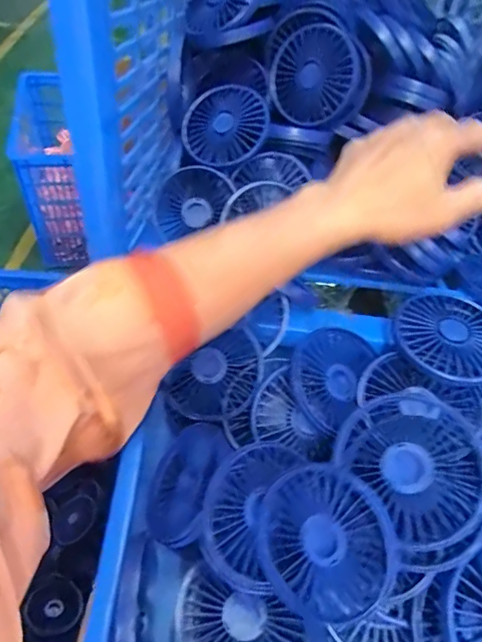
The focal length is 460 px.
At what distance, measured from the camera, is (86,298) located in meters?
0.256

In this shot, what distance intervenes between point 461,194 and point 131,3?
270mm

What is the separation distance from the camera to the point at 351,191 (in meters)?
0.305

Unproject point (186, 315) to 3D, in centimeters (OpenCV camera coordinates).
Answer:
(-3.3, -0.3, 27.5)

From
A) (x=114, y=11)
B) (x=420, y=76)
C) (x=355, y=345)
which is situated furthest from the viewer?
(x=420, y=76)

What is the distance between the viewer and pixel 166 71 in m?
0.424

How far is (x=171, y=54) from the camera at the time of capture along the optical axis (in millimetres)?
427

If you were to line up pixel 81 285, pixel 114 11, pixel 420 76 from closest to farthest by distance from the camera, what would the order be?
pixel 81 285 < pixel 114 11 < pixel 420 76

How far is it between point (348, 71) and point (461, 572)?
1.360 ft

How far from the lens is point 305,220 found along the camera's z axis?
293 mm

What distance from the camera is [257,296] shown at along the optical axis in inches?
11.93

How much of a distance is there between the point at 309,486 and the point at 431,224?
193 millimetres

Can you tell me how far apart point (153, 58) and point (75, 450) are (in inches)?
12.91

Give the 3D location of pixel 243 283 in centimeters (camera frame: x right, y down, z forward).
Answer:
(0.2, -2.4, 28.8)

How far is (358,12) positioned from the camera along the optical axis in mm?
461

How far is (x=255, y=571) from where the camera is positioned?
29.8cm

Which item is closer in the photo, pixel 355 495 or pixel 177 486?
pixel 355 495

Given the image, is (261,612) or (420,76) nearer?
(261,612)

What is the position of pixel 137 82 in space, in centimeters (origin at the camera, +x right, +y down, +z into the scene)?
(-8.2, -18.8, 36.0)

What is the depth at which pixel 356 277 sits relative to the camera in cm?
45.6

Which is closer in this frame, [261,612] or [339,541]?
[339,541]

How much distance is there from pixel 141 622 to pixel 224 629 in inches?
2.74

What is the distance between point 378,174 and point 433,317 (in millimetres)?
128
